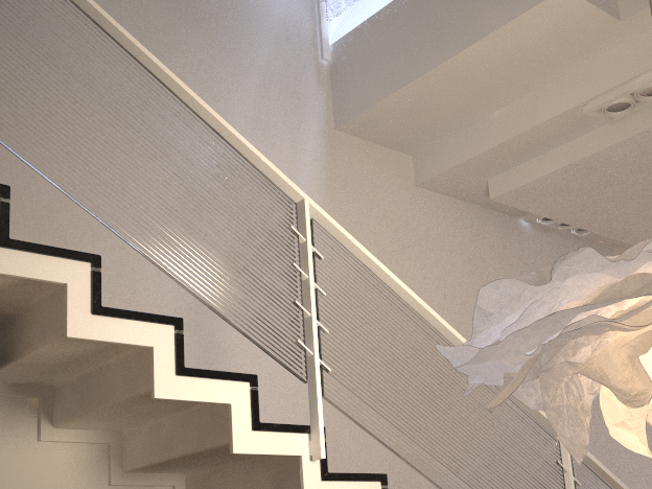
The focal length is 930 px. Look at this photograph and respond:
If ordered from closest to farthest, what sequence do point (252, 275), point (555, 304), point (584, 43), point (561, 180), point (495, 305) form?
point (495, 305), point (555, 304), point (252, 275), point (584, 43), point (561, 180)

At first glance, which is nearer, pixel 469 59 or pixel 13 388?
pixel 13 388

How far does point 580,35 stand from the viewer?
14.7ft

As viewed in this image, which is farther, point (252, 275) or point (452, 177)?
point (452, 177)

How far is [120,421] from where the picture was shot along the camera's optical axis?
3.59m

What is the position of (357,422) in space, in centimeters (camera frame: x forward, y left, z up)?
(342, -12, -67)

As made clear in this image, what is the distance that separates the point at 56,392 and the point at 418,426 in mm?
1431

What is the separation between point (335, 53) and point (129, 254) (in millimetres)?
1897

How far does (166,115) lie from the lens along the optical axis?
10.8 feet

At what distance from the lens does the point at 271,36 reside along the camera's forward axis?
515 centimetres

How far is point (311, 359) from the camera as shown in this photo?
337cm

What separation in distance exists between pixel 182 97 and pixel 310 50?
205cm

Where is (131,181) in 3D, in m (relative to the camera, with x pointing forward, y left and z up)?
(3.11, 0.64, 0.20)

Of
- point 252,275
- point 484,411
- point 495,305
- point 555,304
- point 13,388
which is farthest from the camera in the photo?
point 484,411

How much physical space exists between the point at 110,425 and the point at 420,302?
1345 millimetres

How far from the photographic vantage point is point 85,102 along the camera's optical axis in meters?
3.09

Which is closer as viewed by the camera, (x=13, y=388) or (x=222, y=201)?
(x=222, y=201)

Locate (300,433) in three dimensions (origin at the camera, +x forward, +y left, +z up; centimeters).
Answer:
(328, 9, -68)

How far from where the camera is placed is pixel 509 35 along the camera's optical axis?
445 centimetres

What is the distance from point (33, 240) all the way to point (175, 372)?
1.17 metres

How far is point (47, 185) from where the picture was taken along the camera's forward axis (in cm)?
399

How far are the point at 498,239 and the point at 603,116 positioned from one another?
4.44 ft

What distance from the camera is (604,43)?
4.56 m
